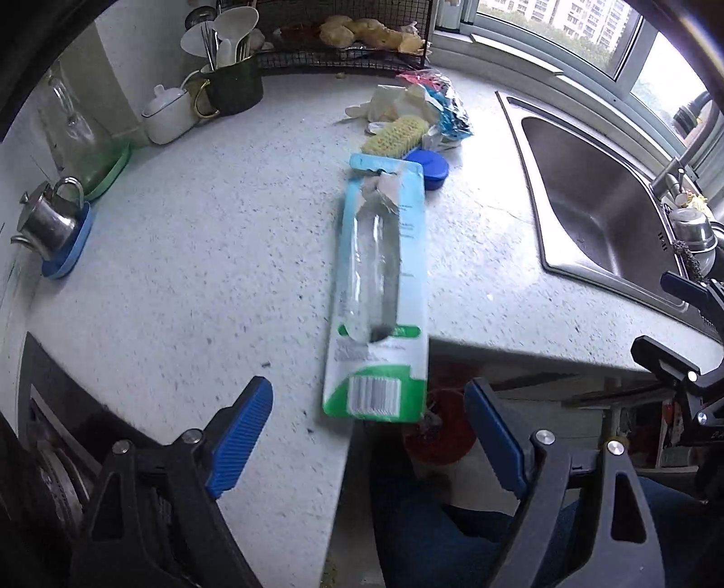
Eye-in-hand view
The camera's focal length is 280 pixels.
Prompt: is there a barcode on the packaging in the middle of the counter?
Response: Yes, near the bottom end.

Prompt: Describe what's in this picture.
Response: A pale speckled kitchen counter with an opened blister pack, a yellow brush, a blue lid and crumpled wrappers on it, plus metal and white pots on the left, a sink by the window on the right, and black gripper parts in front.

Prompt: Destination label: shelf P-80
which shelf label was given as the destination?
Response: The destination is shelf P-80.

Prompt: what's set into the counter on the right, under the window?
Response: It's a stainless steel sink.

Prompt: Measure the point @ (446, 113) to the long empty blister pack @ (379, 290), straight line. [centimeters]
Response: 22.8 centimeters.

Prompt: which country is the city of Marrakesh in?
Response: Marrakesh is in Morocco.

